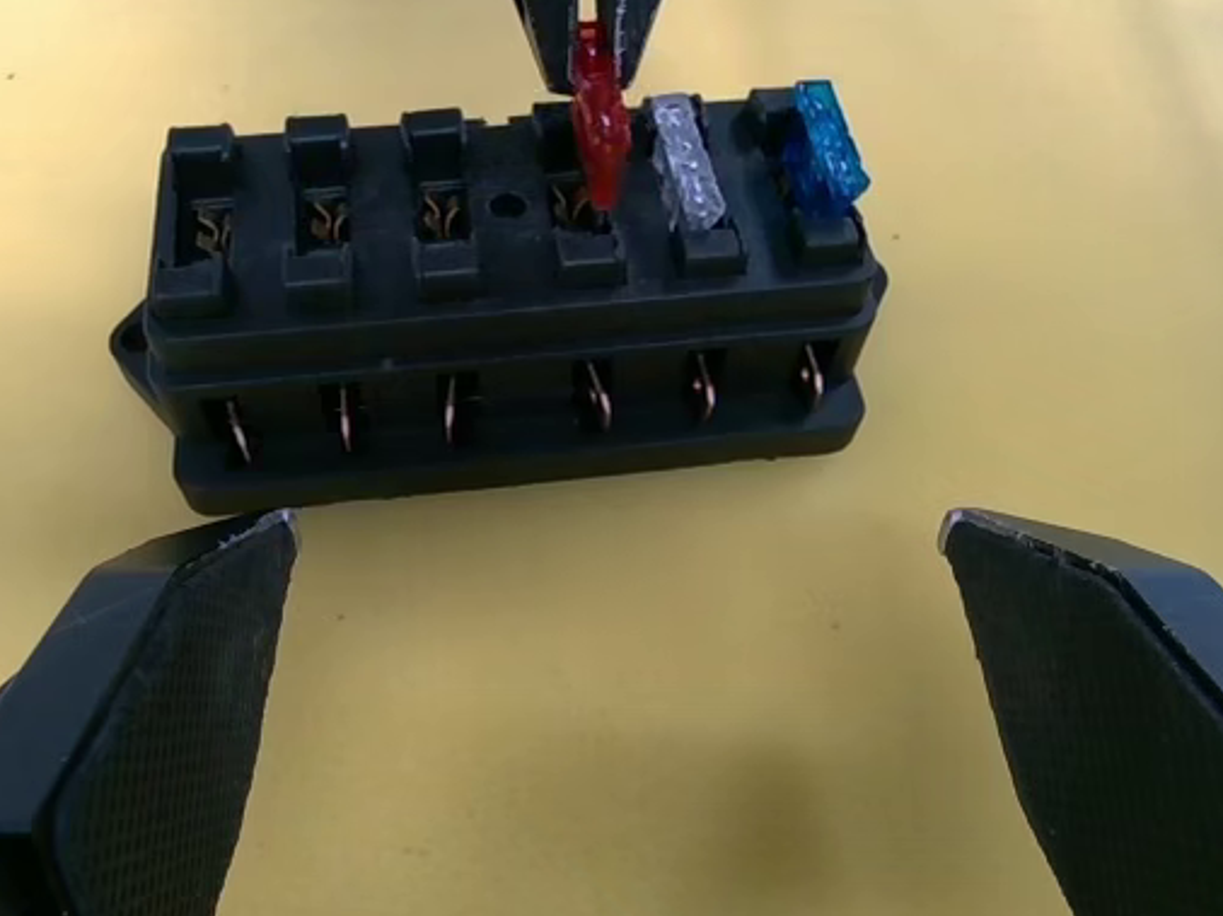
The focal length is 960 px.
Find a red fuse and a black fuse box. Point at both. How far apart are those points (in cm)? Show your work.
Red fuse: pixel (600, 124), depth ≈ 11.6 cm
Black fuse box: pixel (496, 315), depth ≈ 11.6 cm
Gap in the image plane ≈ 2.6 cm
Depth gap = 11.6 − 11.6 = 0.0 cm
Distance = √(gap in the image plane² + depth gap²) = √(2.6² + 0.0²) = 2.6 cm
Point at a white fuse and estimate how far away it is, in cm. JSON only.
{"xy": [677, 163], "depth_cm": 12.3}
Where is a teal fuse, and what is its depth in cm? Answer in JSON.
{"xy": [820, 148], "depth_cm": 11.9}
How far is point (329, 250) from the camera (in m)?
0.122
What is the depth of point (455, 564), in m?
0.132
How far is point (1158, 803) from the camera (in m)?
0.067
